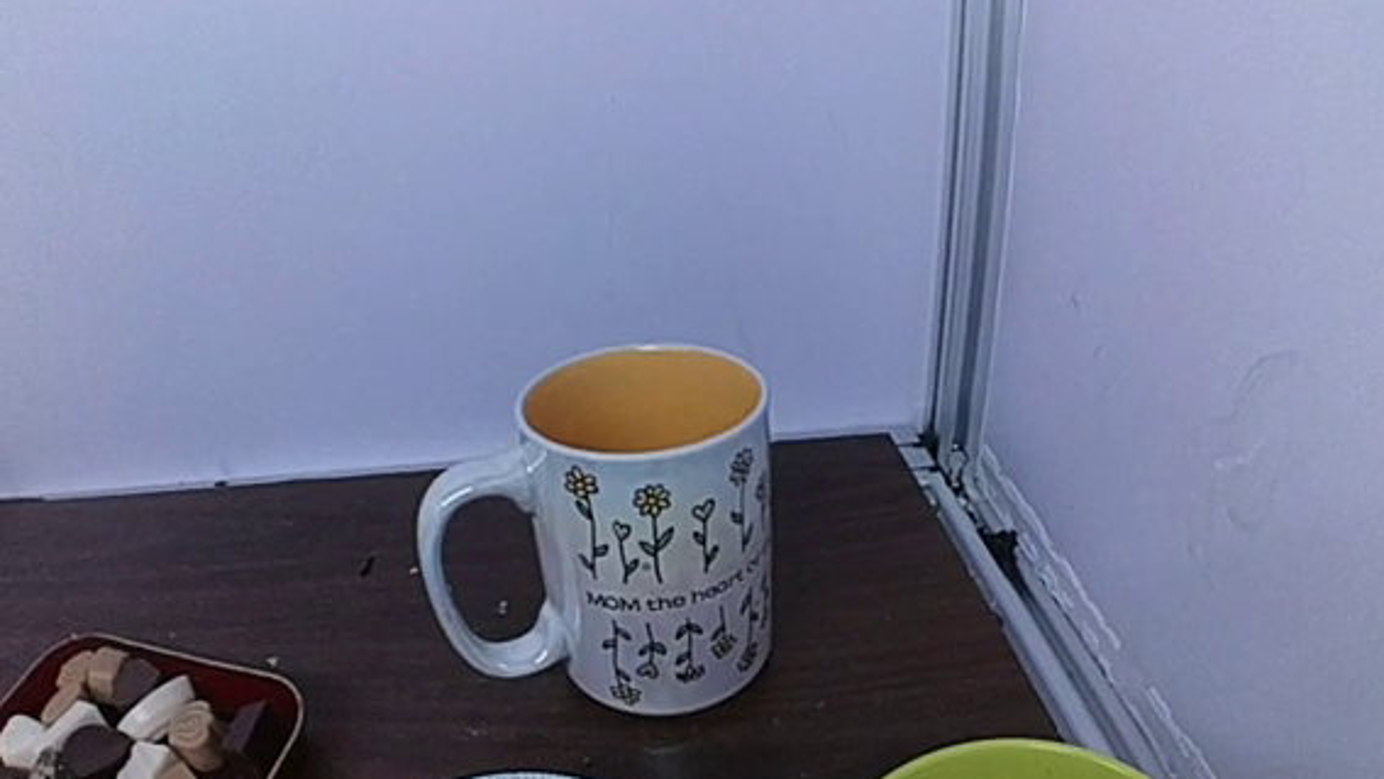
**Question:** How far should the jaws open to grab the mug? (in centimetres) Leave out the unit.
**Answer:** 12.0

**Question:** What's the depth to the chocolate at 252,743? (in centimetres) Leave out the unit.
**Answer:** 24.1

